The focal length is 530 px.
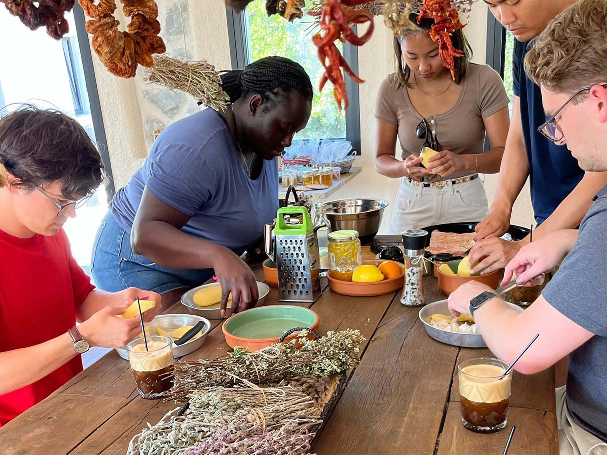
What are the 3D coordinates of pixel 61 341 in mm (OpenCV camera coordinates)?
(-643, 303, 1403)

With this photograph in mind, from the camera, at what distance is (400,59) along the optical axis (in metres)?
2.86

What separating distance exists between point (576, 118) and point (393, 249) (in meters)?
1.07

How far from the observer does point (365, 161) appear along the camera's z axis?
15.7ft

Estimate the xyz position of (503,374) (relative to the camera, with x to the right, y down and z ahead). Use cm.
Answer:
(44, 32, 115)

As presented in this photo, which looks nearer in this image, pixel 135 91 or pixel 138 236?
pixel 138 236

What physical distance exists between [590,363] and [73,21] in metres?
5.14

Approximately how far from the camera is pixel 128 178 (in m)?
5.20

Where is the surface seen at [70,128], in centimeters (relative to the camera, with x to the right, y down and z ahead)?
(-67, -28, 152)

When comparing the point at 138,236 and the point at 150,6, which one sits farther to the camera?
the point at 138,236

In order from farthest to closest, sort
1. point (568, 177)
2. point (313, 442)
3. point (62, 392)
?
point (568, 177), point (62, 392), point (313, 442)

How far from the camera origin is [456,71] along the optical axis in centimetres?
281

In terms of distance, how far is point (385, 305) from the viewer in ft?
5.91

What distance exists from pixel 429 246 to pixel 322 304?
57 centimetres

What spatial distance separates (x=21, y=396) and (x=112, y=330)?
16.7 inches

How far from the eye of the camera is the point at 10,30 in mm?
4036

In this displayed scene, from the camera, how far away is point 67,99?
531 centimetres

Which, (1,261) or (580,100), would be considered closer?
(580,100)

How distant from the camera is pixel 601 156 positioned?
1.20m

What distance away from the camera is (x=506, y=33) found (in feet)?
13.5

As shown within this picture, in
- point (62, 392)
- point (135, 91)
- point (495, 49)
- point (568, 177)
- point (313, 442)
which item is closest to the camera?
point (313, 442)

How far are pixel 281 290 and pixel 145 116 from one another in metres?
3.74

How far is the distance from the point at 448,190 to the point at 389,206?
1881 millimetres
